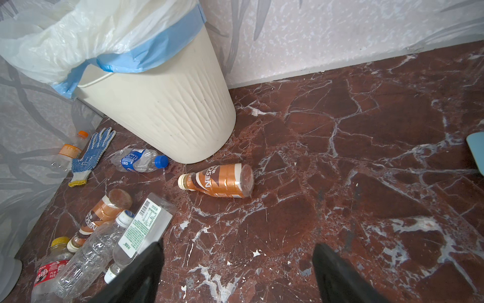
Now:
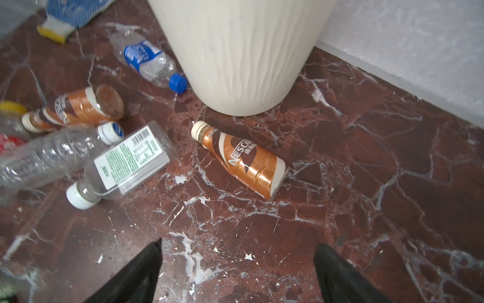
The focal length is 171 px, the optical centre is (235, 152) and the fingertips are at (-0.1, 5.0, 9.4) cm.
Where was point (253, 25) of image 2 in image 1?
[168, 100]
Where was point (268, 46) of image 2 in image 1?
[186, 104]
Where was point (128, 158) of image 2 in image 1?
[140, 227]
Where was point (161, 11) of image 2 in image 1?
[124, 123]
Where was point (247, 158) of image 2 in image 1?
[215, 175]
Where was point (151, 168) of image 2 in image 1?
[158, 226]
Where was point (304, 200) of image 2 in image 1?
[278, 183]
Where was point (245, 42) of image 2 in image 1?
[171, 110]
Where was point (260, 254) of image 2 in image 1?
[264, 245]
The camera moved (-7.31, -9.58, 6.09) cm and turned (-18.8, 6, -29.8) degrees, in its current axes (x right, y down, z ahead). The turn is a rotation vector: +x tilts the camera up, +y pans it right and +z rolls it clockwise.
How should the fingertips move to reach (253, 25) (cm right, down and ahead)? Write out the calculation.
Same point in image 1: (168, 100)
Lens distortion: small
With the camera's turn undone = (168, 100) rotated by (18.8, -6, 29.8) degrees = (191, -15)
Parallax in x = 191 - 253 = -62 px
Pixels from centre = 191 - 235 = -44 px
Depth = (focal length × move right - pixels from centre × move ahead) / parallax = (171 × (-7.31) - (-44) × 6.09) / (-62) = (-1250.01 - (-267.96)) / (-62) = -982.05 / (-62) = 15.8 cm
Right of the camera ≈ 1.6 cm
Down from the camera ≈ -11.0 cm
Offset = (right, down, depth) - fingertips = (1.6, -11.0, 15.8) - (-0.1, 5.0, 9.4) = (1.7, -16.0, 6.4) cm
Between the fingers? no
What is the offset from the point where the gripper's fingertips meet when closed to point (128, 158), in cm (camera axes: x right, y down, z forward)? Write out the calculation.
Same point in image 1: (140, 227)
Lens distortion: small, but non-square pixels can throw off triangulation
Depth by eye ≈ 26.0 cm
Right of the camera = (x - centre x) × depth / focal length = (128 - 235) × 26.0 / 171 = -16.3 cm
Down from the camera = (y - centre y) × depth / focal length = (158 - 152) × 26.0 / 171 = 0.9 cm
Offset = (right, down, depth) - fingertips = (-16.3, 0.9, 26.0) - (-0.1, 5.0, 9.4) = (-16.2, -4.1, 16.6) cm
Between the fingers? no
